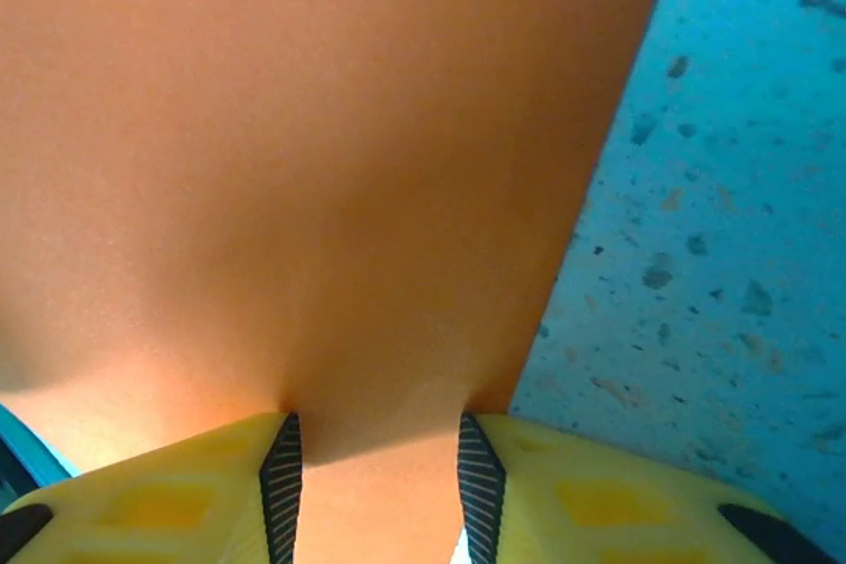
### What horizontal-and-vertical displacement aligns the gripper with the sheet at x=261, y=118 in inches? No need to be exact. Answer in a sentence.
1 inch left and 2 inches up should do it.

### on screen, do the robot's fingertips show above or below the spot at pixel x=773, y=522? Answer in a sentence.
The robot's fingertips appear above the spot at pixel x=773, y=522 in the picture.

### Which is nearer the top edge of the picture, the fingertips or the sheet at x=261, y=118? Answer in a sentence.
The sheet at x=261, y=118 is nearer the top of the picture than the fingertips.

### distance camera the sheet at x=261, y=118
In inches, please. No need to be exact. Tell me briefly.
Estimated at 3 inches.

